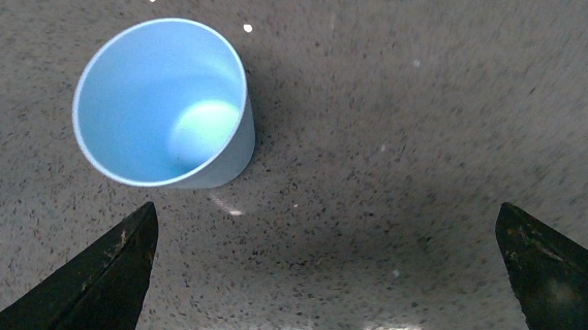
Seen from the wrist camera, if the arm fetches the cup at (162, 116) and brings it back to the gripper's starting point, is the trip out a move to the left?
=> Yes
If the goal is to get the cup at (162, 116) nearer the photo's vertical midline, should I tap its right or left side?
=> Left
